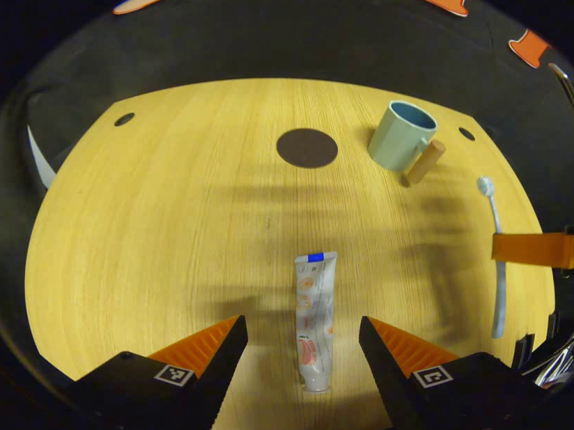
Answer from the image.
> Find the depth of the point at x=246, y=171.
331 mm
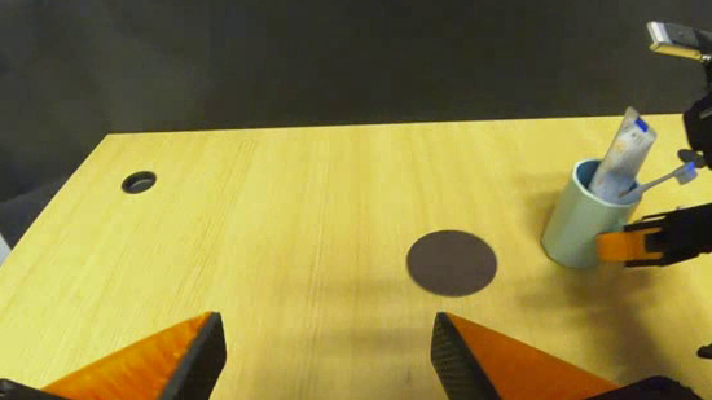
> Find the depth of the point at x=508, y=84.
598 mm
